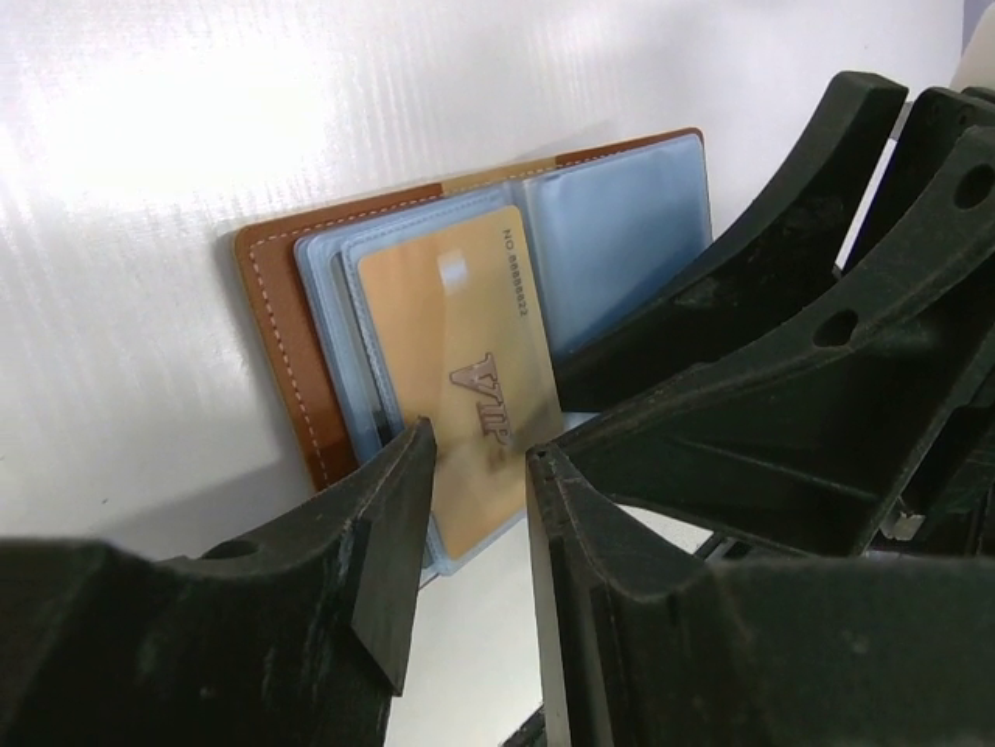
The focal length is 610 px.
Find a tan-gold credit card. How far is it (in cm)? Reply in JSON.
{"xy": [451, 294], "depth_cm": 15.8}
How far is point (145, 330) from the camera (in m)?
0.122
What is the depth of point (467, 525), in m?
0.169
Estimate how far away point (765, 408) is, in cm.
14.0
